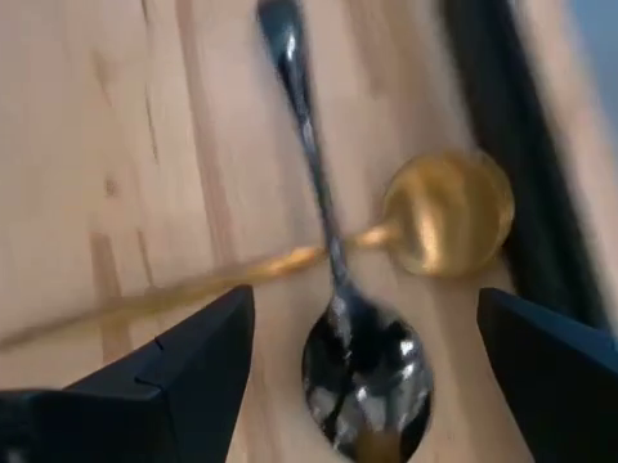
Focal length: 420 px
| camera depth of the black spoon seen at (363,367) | 12.2 cm |
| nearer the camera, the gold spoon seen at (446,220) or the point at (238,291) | The point at (238,291) |
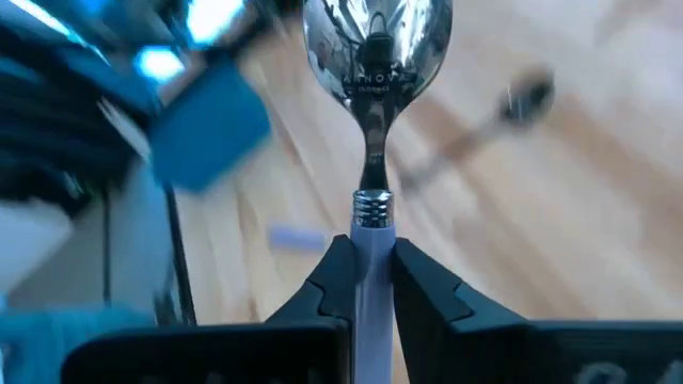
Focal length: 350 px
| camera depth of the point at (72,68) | 54.1 cm |
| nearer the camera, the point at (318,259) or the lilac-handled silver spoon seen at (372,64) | The lilac-handled silver spoon seen at (372,64) |
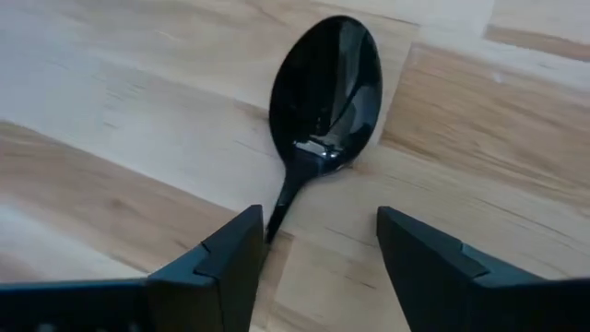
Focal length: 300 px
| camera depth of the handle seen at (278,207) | 11.6 cm |
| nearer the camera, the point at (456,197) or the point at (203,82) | The point at (456,197) |
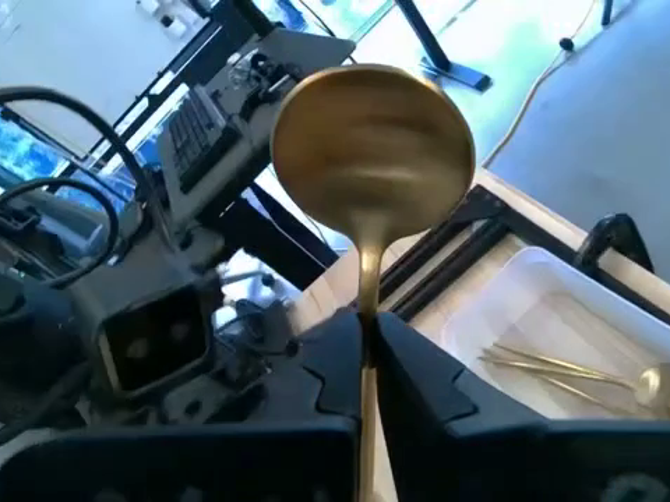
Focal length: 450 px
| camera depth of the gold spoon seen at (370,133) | 9.2 cm |
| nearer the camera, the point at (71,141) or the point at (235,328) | The point at (235,328) |
